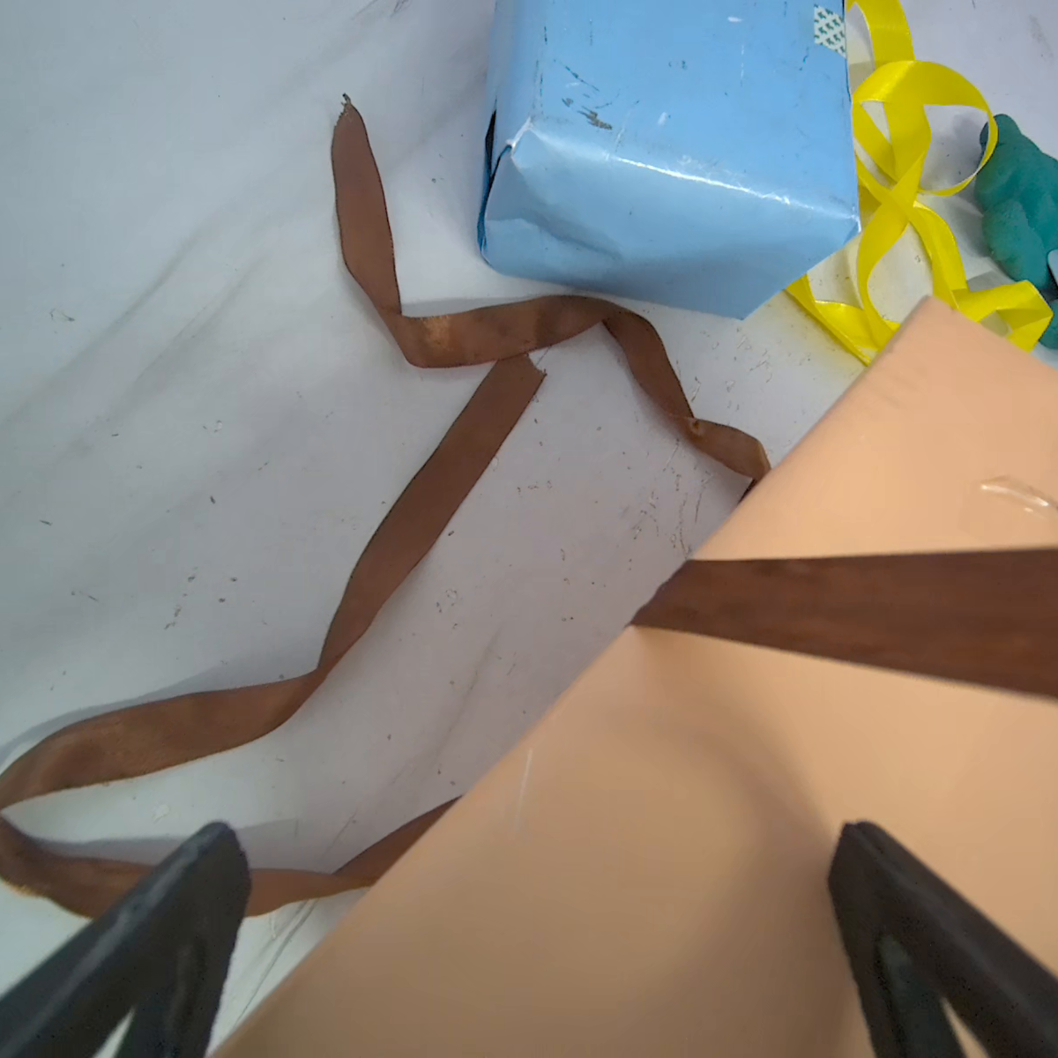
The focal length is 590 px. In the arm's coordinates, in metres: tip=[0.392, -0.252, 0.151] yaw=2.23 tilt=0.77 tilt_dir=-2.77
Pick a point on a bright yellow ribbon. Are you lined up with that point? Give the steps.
Bright yellow ribbon: pixel (910, 85)
Going straight down, the gripper lands at: (453, 765)
Gap right in the image ≈ 0.244 m
Gap up in the image ≈ 0.335 m
Image right, in the arm's axes = (cos(yaw), sin(yaw)) = (cos(2.23), sin(2.23)) = (-0.612, 0.790)
Image up, in the arm's axes = (-sin(yaw), cos(yaw)) = (-0.790, -0.612)
Move = gap right × image right + gap up × image up = 0.244 × (-0.612, 0.790) + 0.335 × (-0.790, -0.612) = (-0.414, -0.012) m
Goal = tip + move = (0.392, -0.252) + (-0.414, -0.012) = (-0.022, -0.264) m
Length of the move = √((-0.414)² + (-0.012)²) = 0.414 m
Lined up (within 0.02 m)? 0.414 ≥ 0.02, so no
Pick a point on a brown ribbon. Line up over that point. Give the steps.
Brown ribbon: pixel (152, 736)
Going straight down, the gripper lands at: (453, 765)
Gap right in the image ≈ -0.099 m
Gap up in the image ≈ 0.012 m
Image right, in the arm's axes = (cos(yaw), sin(yaw)) = (cos(2.23), sin(2.23)) = (-0.612, 0.790)
Image up, in the arm's axes = (-sin(yaw), cos(yaw)) = (-0.790, -0.612)
Move = gap right × image right + gap up × image up = -0.099 × (-0.612, 0.790) + 0.012 × (-0.790, -0.612) = (0.051, -0.086) m
Goal = tip + move = (0.392, -0.252) + (0.051, -0.086) = (0.443, -0.338) m
Length of the move = √(0.051² + (-0.086)²) = 0.100 m
Lined up before the move (within 0.02 m)? 0.100 ≥ 0.02, so no
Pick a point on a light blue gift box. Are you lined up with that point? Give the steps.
Light blue gift box: pixel (669, 145)
Going straight down, the gripper lands at: (453, 765)
Gap right in the image ≈ 0.056 m
Gap up in the image ≈ 0.190 m
Image right, in the arm's axes = (cos(yaw), sin(yaw)) = (cos(2.23), sin(2.23)) = (-0.612, 0.790)
Image up, in the arm's axes = (-sin(yaw), cos(yaw)) = (-0.790, -0.612)
Move = gap right × image right + gap up × image up = 0.056 × (-0.612, 0.790) + 0.190 × (-0.790, -0.612) = (-0.184, -0.072) m
Goal = tip + move = (0.392, -0.252) + (-0.184, -0.072) = (0.208, -0.324) m
Length of the move = √((-0.184)² + (-0.072)²) = 0.198 m
Lined up (within 0.02 m)? 0.198 ≥ 0.02, so no
